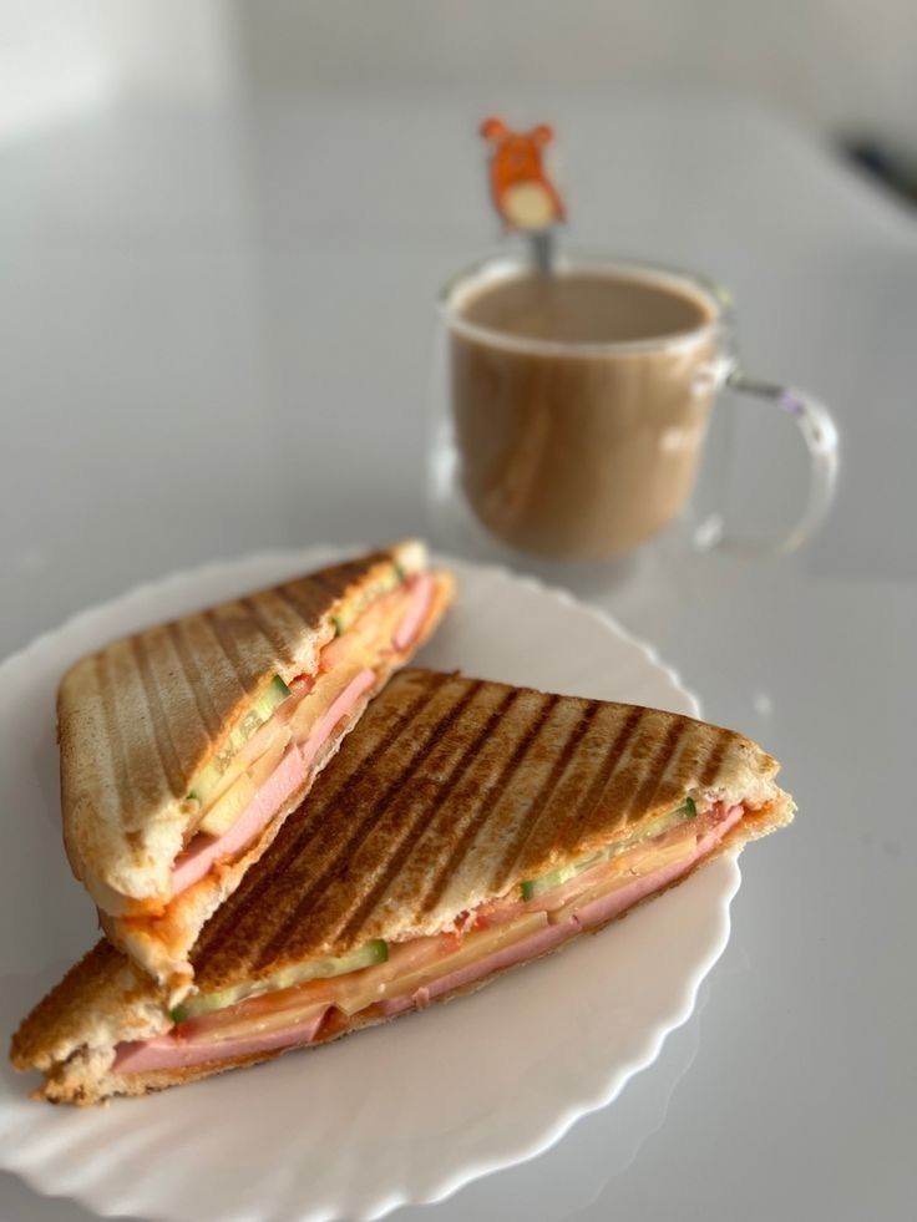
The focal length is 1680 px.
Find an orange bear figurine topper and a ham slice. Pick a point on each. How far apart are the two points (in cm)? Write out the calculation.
Orange bear figurine topper: at (521, 176), depth ≈ 44.0 cm
Ham slice: at (437, 985), depth ≈ 30.9 cm
Gap in the image plane ≈ 18.4 cm
Depth gap = 44.0 − 30.9 = 13.1 cm
Distance = √(gap in the image plane² + depth gap²) = √(18.4² + 13.1²) = 22.6 cm
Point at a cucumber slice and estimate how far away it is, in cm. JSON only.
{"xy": [284, 980], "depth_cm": 30.3}
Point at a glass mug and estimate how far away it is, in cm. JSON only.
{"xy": [591, 410], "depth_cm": 41.4}
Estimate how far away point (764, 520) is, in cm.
48.1
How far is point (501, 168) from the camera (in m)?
0.440
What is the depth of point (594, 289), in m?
0.454
